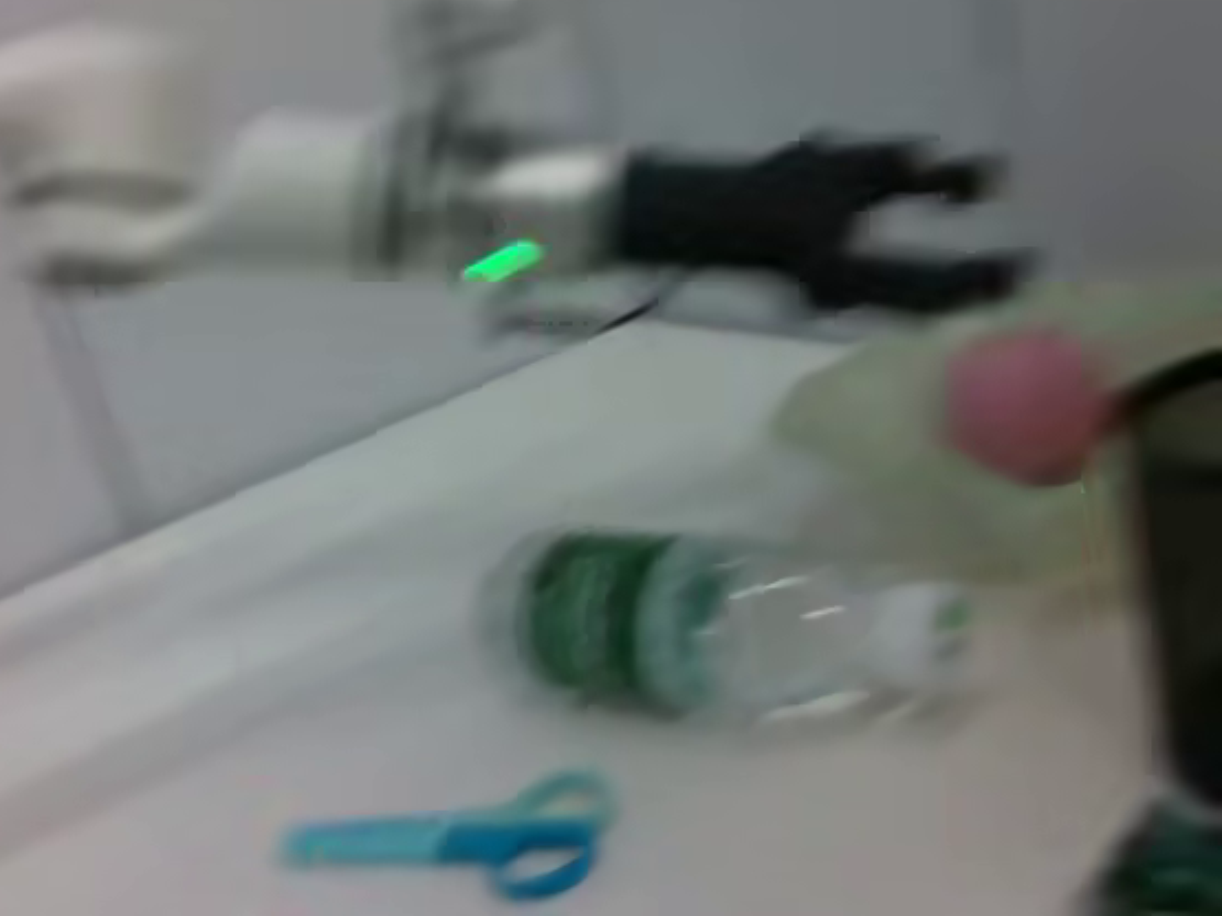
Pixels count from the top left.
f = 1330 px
### Give me the width of the bottle at column 657, row 624, please.
The bottle at column 657, row 624 is roughly 6.3 centimeters across.

### What's the distance from my viewpoint to the bottle at column 657, row 624?
The scene depth at the bottle at column 657, row 624 is 45.5 centimeters.

### How far back from the lens is the scissors at column 564, row 811?
Measured from the camera, the scissors at column 564, row 811 are 44.2 centimeters away.

